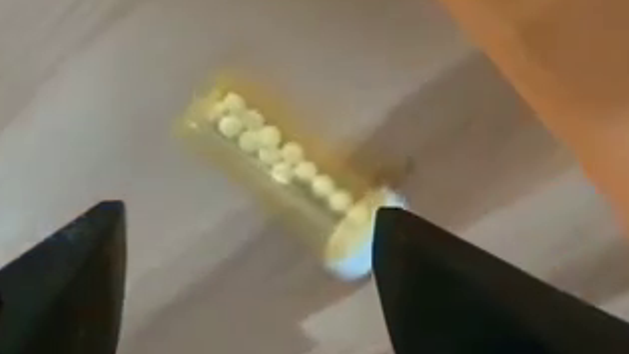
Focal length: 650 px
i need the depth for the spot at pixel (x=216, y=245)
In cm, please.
~21.1 centimeters.
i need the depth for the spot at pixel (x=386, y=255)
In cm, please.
~10.4 centimeters.
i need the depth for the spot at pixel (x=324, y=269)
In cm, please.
~21.6 centimeters.
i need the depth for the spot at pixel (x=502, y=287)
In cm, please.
~8.1 centimeters.
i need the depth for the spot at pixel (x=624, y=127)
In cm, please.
~19.3 centimeters.
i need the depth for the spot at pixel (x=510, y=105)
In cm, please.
~18.9 centimeters.
